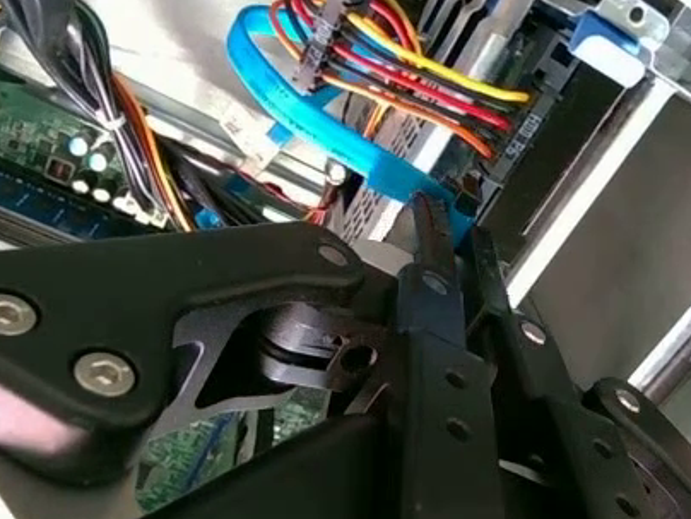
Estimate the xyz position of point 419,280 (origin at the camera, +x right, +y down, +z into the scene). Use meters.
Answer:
(0.013, 0.004, 0.122)

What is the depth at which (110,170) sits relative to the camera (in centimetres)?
30.6

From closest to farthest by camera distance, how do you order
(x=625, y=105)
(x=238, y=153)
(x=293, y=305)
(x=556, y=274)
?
(x=293, y=305), (x=625, y=105), (x=556, y=274), (x=238, y=153)

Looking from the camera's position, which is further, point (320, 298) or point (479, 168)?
point (479, 168)

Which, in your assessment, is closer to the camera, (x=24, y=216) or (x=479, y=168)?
(x=479, y=168)

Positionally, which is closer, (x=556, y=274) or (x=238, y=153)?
(x=556, y=274)

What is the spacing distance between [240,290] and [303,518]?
0.117 ft

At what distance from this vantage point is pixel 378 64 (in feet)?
0.498

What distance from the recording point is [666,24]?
144mm

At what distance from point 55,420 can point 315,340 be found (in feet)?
0.169

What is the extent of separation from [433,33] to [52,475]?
0.193 m

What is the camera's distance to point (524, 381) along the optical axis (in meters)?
0.109

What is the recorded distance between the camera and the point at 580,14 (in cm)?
14.6

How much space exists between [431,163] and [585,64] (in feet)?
0.141

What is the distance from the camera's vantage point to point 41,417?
0.225 feet

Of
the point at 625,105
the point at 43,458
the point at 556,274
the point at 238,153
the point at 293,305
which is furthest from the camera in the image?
the point at 238,153

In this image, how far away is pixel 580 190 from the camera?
0.547 feet

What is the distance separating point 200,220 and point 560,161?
0.162 metres

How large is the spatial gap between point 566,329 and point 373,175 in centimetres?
12.8

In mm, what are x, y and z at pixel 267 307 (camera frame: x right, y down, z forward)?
(-12, 8, 108)

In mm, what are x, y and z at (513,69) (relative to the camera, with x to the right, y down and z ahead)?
(40, -45, 160)

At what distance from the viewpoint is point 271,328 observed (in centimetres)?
11.2

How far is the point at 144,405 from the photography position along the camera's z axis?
0.239 ft
